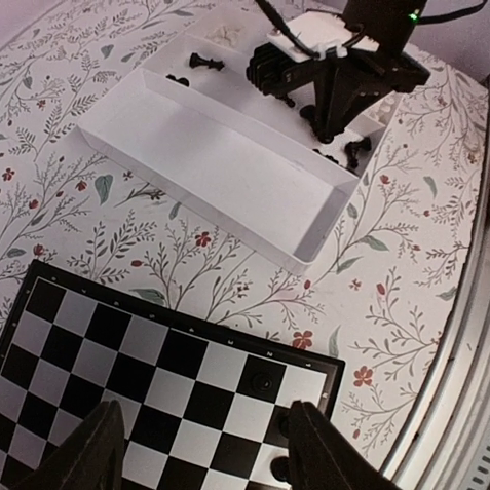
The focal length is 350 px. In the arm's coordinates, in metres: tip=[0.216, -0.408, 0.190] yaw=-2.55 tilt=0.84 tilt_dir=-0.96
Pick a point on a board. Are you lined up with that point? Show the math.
Board: at (203, 389)
Where the gripper would land if lowered straight down: (212, 396)
Gap right in the image ≈ -0.007 m
Gap up in the image ≈ 0.004 m
Image right, in the arm's axes = (cos(yaw), sin(yaw)) = (cos(-2.55), sin(-2.55)) = (-0.830, -0.558)
Image up, in the arm's axes = (-sin(yaw), cos(yaw)) = (0.558, -0.830)
Move = gap right · image right + gap up · image up = -0.007 · (-0.830, -0.558) + 0.004 · (0.558, -0.830) = (0.008, 0.001) m
New position = tip + move = (0.216, -0.408) + (0.008, 0.001) = (0.224, -0.407) m
Distance to move = √(0.008² + 0.001²) = 0.008 m
Lined up (within 0.02 m)? 0.008 < 0.02, so yes
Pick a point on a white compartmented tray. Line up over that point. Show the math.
White compartmented tray: at (224, 148)
Where the gripper would land if lowered straight down: (212, 396)
Gap right in the image ≈ 0.014 m
Gap up in the image ≈ 0.231 m
Image right, in the arm's axes = (cos(yaw), sin(yaw)) = (cos(-2.55), sin(-2.55)) = (-0.830, -0.558)
Image up, in the arm's axes = (-sin(yaw), cos(yaw)) = (0.558, -0.830)
Move = gap right · image right + gap up · image up = 0.014 · (-0.830, -0.558) + 0.231 · (0.558, -0.830) = (0.117, -0.200) m
New position = tip + move = (0.216, -0.408) + (0.117, -0.200) = (0.333, -0.608) m
Distance to move = √(0.117² + (-0.200)²) = 0.232 m
Lined up before moving (within 0.02 m)? 0.232 ≥ 0.02, so no
